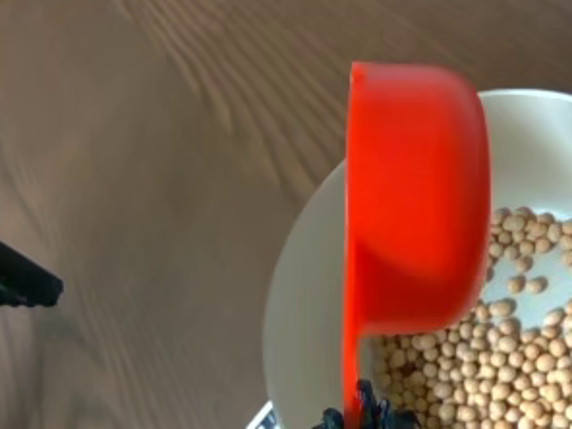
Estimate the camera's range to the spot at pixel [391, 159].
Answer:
4.0 inches
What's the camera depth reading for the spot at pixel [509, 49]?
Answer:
14.5 inches
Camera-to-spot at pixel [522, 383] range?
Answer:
9.5 inches
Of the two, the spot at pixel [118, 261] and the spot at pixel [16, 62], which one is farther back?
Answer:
the spot at pixel [16, 62]
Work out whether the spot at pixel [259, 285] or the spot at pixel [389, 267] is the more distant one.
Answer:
the spot at pixel [259, 285]
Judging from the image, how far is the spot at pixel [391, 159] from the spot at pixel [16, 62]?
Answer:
28.5 inches
